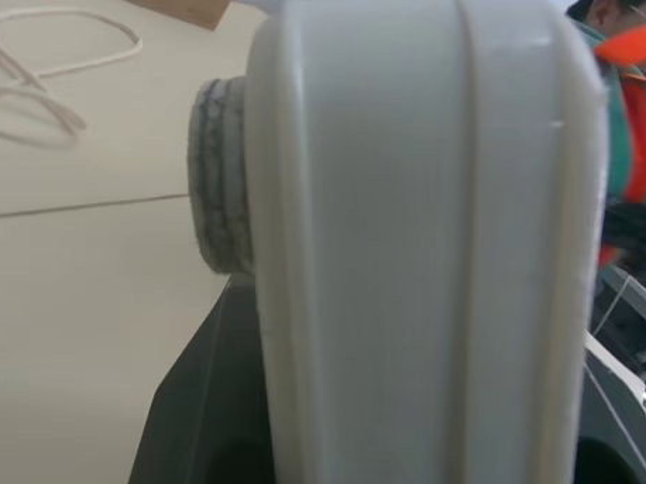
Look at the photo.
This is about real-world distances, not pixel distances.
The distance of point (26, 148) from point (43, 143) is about 13 millimeters.
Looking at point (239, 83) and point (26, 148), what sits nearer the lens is point (239, 83).
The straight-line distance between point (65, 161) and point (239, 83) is 323 millimeters.
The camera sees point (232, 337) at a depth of 68 millimeters.
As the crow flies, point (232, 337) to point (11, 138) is 329 millimeters.
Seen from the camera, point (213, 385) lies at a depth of 63 millimeters.
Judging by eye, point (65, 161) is 344 millimeters from the camera.
